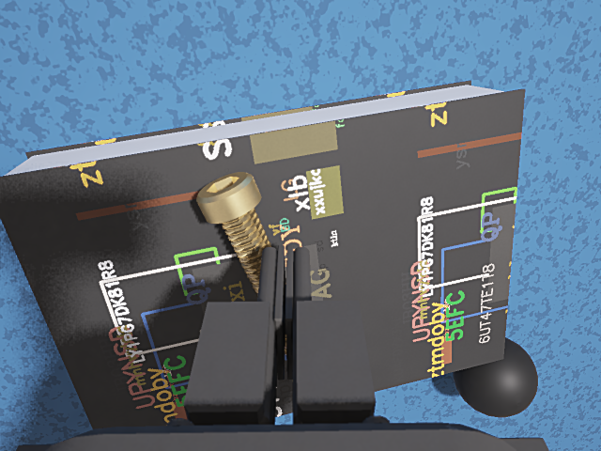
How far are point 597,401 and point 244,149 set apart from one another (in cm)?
28.6

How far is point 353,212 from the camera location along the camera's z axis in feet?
0.519

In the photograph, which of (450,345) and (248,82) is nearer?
(248,82)

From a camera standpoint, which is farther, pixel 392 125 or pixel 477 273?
pixel 477 273

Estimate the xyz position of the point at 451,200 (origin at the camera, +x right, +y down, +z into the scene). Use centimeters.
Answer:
(5.6, -0.9, 16.4)

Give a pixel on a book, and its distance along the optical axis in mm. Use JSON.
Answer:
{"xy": [323, 189], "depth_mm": 152}

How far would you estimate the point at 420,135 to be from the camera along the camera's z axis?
5.98 inches

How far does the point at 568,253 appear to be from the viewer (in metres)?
0.231

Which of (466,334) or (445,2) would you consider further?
(466,334)

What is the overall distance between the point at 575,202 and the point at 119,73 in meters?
0.214

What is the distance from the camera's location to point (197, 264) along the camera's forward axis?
0.154m

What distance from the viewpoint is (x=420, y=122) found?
150 mm

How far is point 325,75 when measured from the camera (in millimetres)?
172

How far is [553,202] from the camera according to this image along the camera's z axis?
21.7 centimetres

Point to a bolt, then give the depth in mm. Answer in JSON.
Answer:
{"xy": [238, 219], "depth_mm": 135}

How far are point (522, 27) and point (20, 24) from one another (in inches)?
7.34

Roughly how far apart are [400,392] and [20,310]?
7.51 inches

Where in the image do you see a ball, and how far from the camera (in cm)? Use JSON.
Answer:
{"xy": [500, 383], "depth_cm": 20.7}

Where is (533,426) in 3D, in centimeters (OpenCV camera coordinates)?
(14.7, 12.7, 28.0)

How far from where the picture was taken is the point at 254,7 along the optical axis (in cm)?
15.8
